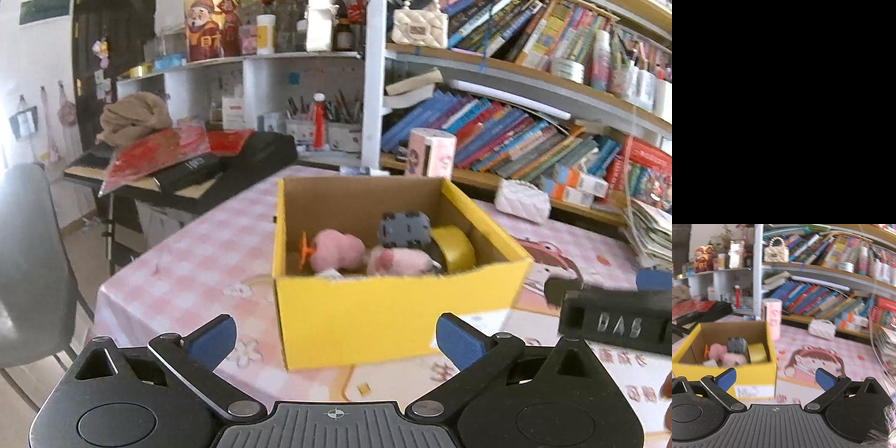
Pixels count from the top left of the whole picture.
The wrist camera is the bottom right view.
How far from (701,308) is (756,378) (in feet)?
2.330

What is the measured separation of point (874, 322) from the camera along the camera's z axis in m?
0.610

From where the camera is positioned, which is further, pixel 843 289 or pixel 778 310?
pixel 843 289

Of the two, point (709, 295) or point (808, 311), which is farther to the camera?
point (709, 295)

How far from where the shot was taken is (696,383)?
69mm

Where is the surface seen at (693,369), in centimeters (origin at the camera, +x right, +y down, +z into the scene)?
(-16.8, 6.3, 19.0)

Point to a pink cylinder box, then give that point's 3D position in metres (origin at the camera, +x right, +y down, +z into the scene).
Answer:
(773, 316), at (-0.038, -0.071, 0.477)

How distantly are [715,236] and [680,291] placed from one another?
60.5cm

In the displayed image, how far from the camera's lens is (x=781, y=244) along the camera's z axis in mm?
526

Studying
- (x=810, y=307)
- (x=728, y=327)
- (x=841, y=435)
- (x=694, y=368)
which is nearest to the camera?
(x=841, y=435)

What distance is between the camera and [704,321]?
24.56 inches

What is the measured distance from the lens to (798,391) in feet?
1.017

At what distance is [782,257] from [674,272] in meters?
1.847

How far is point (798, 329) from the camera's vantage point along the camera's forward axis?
645mm

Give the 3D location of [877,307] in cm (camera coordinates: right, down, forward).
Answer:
(53.5, -16.1, 57.6)

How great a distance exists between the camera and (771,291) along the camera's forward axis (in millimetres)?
738

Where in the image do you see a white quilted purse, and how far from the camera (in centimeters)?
[822, 328], 55.6 centimeters

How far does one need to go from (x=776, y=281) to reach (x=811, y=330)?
12.58 inches

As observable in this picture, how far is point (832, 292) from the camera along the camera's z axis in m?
0.610
